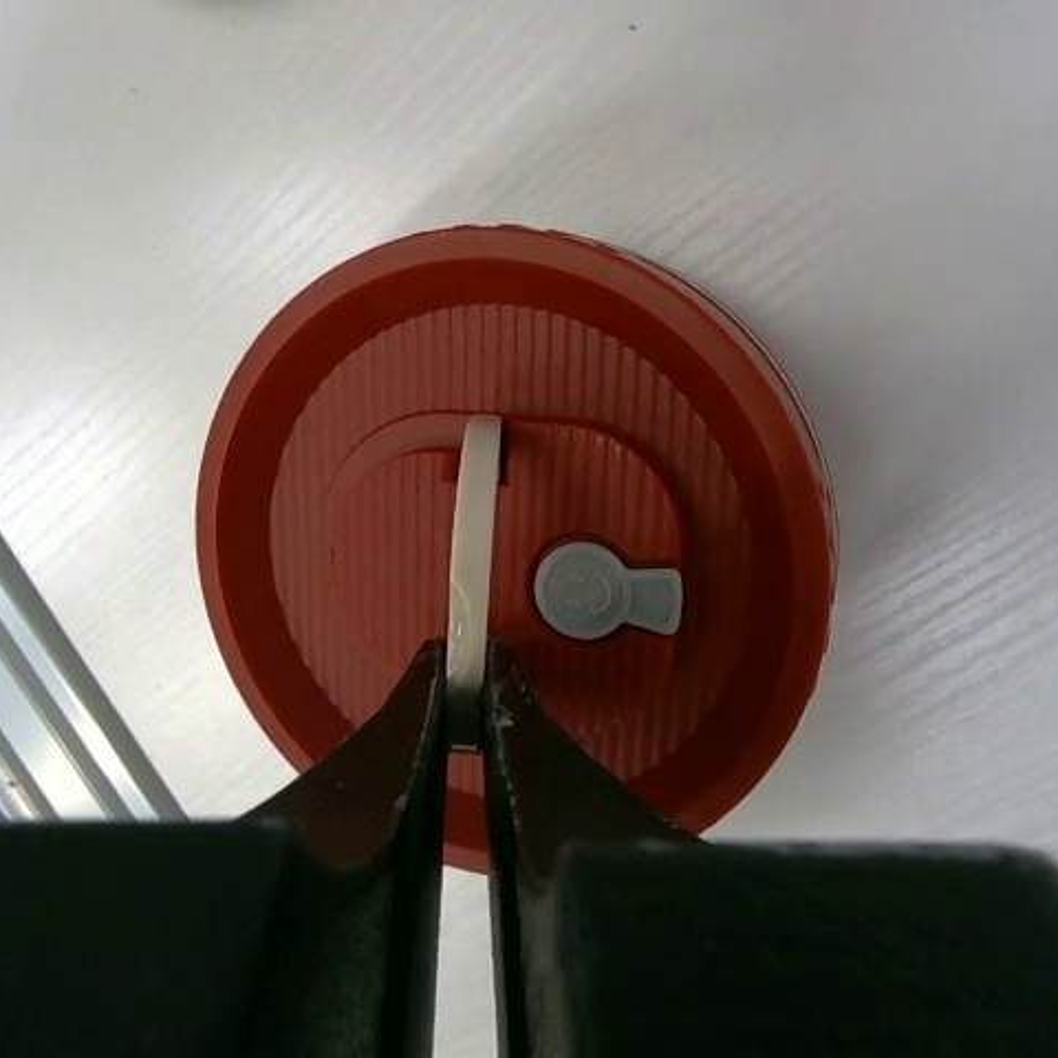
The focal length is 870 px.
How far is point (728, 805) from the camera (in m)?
0.139
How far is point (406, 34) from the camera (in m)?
0.194
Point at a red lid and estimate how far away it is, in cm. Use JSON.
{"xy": [655, 435], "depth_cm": 13.4}
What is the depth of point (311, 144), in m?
0.208
